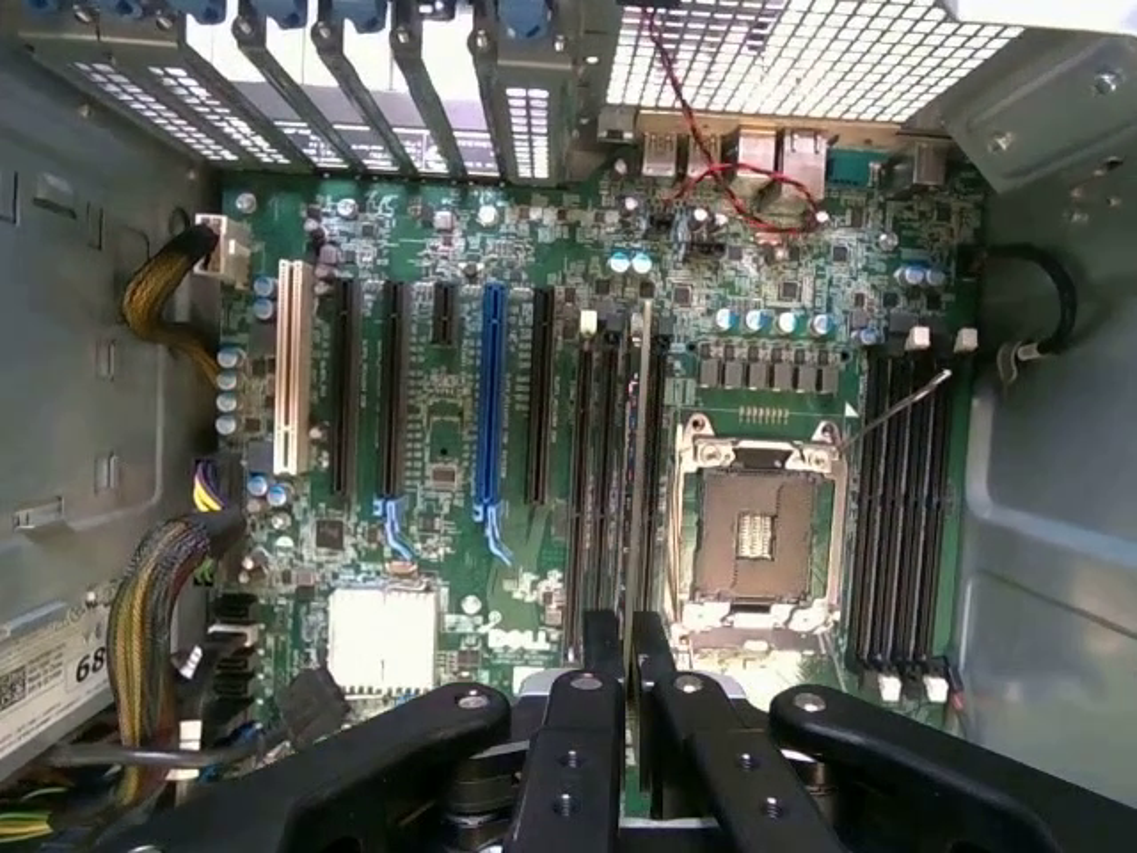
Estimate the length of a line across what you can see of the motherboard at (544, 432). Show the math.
Actual span ≈ 31.7 cm
Edge pixels: (218, 428), (964, 438)
Span in pixels = √((964 - 218)² + (438 - 428)²) = 746 px
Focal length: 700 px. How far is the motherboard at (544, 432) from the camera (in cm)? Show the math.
Distance from the camera = focal length · actual span / span in pixels = 700 · 31.7 / 746 = 29.7 cm
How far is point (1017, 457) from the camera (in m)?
0.275
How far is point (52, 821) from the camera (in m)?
0.239
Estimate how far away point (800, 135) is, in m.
0.264
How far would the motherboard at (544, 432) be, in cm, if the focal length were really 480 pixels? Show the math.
Distance from the camera = focal length · actual span / span in pixels = 480 · 31.7 / 746 = 20.4 cm
